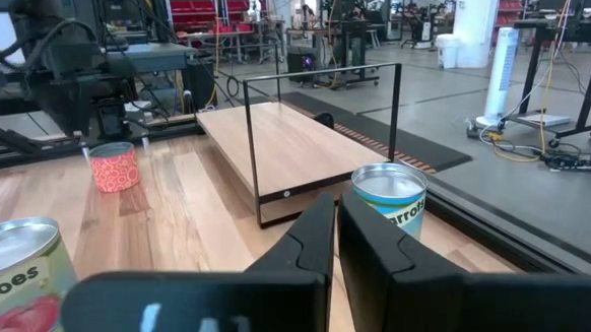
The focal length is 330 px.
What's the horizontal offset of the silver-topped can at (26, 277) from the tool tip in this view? left: 19.7 cm
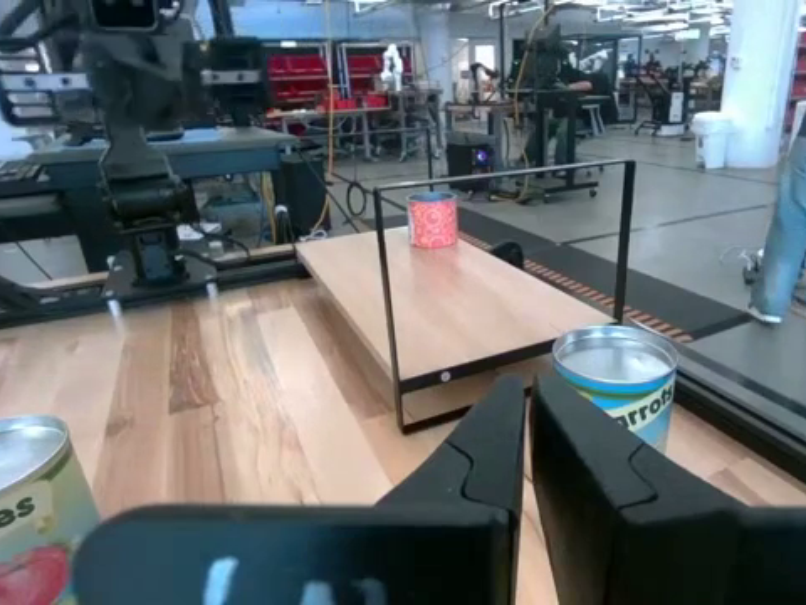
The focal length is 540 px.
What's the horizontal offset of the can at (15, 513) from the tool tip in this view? left: 19.7 cm
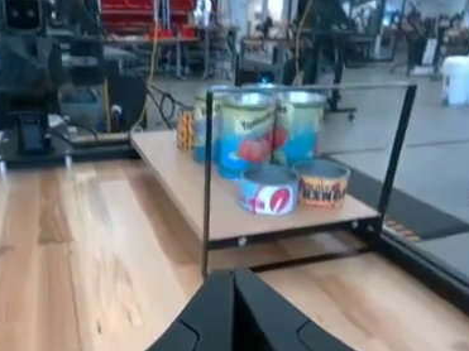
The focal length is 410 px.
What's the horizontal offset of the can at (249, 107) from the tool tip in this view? right: 6.3 cm
